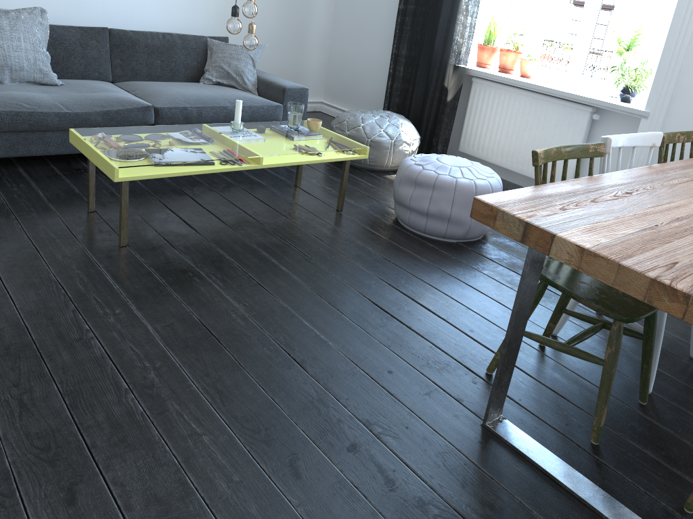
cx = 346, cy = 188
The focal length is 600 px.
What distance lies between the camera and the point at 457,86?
14.8 feet

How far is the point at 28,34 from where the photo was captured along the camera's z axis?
359 centimetres

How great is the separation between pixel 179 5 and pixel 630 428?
4.25 meters

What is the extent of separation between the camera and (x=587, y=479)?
65.9 inches

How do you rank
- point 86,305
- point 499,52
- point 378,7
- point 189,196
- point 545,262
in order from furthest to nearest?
point 378,7 > point 499,52 > point 189,196 > point 86,305 > point 545,262

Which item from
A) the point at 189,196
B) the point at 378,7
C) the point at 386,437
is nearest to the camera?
the point at 386,437

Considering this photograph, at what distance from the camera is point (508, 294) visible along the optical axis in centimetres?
273

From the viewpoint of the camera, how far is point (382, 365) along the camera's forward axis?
6.79 ft

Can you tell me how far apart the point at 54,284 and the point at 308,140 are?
932 centimetres

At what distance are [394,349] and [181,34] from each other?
10.6 feet

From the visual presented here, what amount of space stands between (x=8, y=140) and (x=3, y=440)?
7.06ft

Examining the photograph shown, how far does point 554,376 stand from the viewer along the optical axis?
2154 millimetres

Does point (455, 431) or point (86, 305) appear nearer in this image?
point (455, 431)

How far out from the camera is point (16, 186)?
10.2 feet

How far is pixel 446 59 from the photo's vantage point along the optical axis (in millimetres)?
4596

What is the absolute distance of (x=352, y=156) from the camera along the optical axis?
10.7ft

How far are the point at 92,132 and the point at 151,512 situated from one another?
36.4 ft

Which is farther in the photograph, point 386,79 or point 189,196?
point 386,79

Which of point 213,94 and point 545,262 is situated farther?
point 213,94

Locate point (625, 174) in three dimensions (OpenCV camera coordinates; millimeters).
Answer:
(1019, -51, 2175)

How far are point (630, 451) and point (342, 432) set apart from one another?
2.93 feet

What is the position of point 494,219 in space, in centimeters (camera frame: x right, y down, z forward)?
(40, 9, 162)

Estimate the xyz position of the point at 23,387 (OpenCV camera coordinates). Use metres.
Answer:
(-0.93, 0.57, 1.72)
